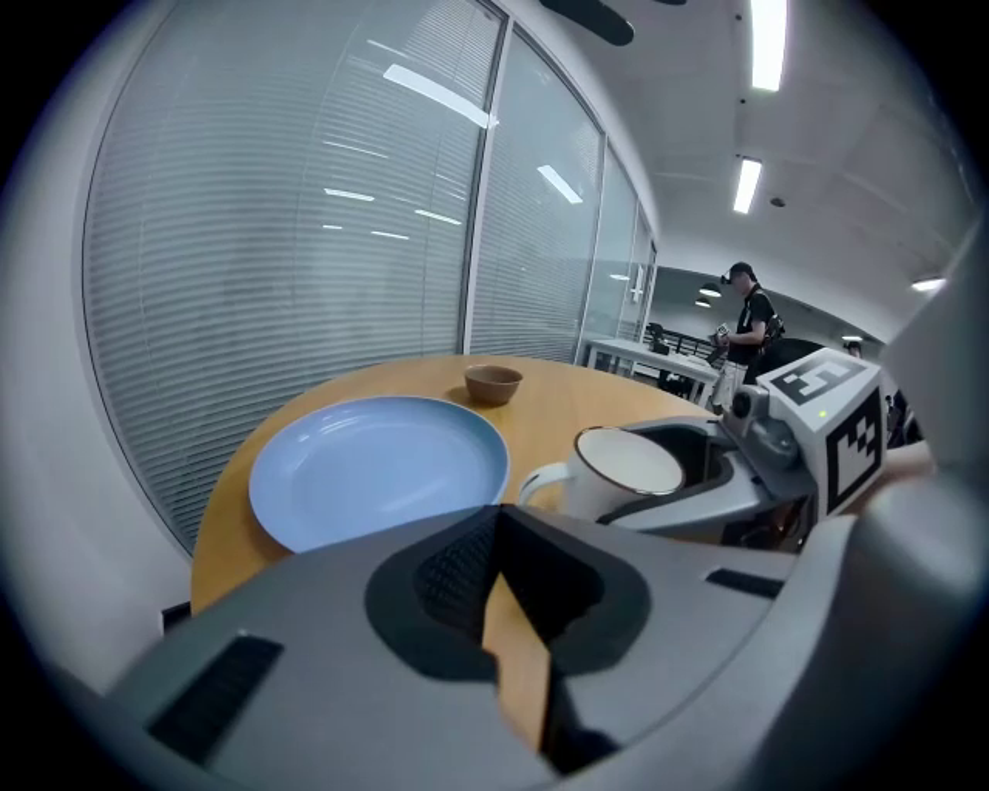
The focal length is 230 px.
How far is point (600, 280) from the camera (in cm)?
161.5
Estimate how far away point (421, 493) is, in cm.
21.5
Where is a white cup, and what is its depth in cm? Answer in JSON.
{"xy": [603, 479], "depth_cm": 11.4}
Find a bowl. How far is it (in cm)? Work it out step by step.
Pixel: (492, 385)
Edge pixels: (465, 384), (518, 384)
Apparent span = 518 - 465 = 53 px
Physical span ≈ 9.2 cm
Depth = focal length · physical span / apparent span = 230 · 9.2 / 53 = 39.9 cm
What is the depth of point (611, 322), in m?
2.115
